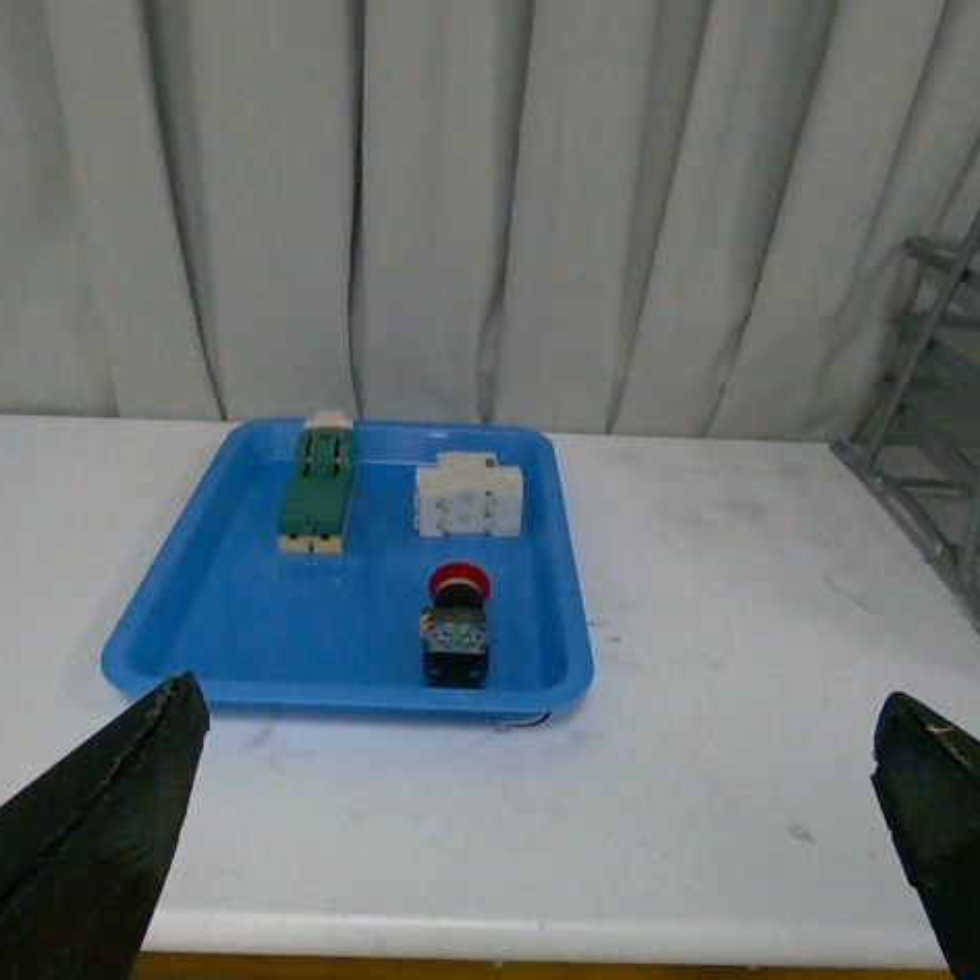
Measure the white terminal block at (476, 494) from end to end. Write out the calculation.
Actual span ≈ 7.4 cm
Edge pixels: (416, 494), (522, 494)
Span in the image = 522 − 416 = 106 px
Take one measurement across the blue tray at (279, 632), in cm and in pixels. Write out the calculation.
Actual span ≈ 26.1 cm
Edge pixels: (157, 557), (576, 577)
Span in the image = √((576 − 157)² + (577 − 557)²) = 419 px
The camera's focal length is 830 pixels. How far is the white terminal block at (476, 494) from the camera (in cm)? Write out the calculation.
Distance from the camera = focal length × actual span ÷ span in the image = 830 × 7.4 ÷ 106 = 57.9 cm
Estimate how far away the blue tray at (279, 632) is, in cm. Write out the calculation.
Distance from the camera = focal length × actual span ÷ span in the image = 830 × 26.1 ÷ 419 = 51.7 cm
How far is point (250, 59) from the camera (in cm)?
56.3
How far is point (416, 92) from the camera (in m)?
0.58
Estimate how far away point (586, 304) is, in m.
0.67
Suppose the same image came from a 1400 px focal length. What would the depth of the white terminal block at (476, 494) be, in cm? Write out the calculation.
Distance from the camera = focal length × actual span ÷ span in the image = 1400 × 7.4 ÷ 106 = 97.7 cm
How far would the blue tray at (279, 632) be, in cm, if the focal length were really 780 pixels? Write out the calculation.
Distance from the camera = focal length × actual span ÷ span in the image = 780 × 26.1 ÷ 419 = 48.6 cm
